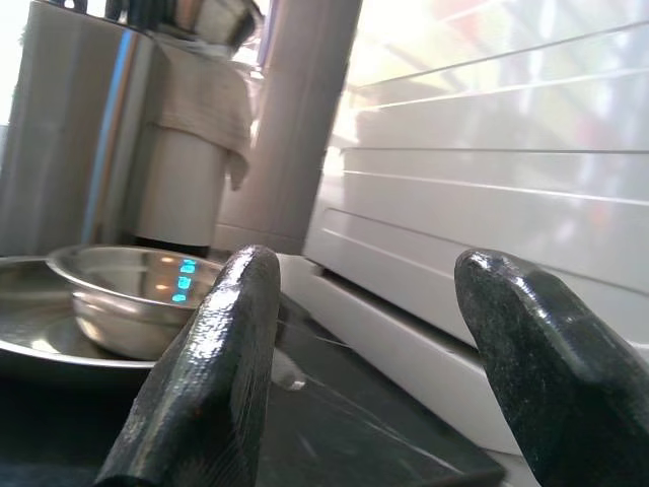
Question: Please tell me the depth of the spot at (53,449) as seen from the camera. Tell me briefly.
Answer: Seen from the camera, the spot at (53,449) lies at a depth of 6.6 inches.

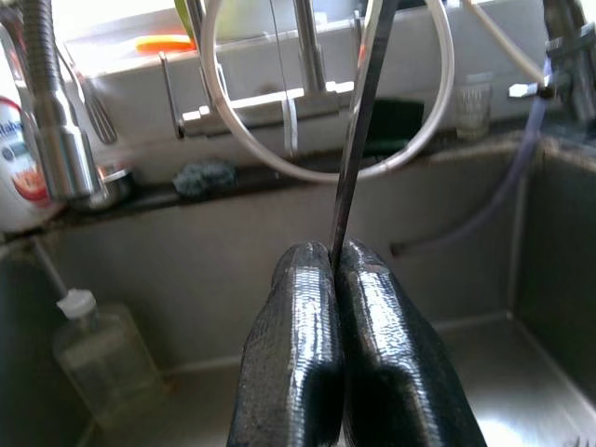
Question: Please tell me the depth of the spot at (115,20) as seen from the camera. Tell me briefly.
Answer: Seen from the camera, the spot at (115,20) lies at a depth of 16.6 inches.

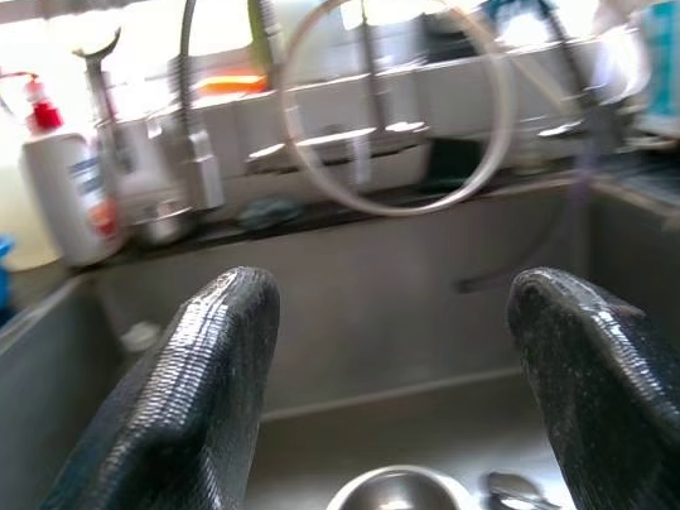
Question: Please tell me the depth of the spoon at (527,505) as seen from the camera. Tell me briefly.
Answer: Seen from the camera, the spoon at (527,505) lies at a depth of 16.8 inches.

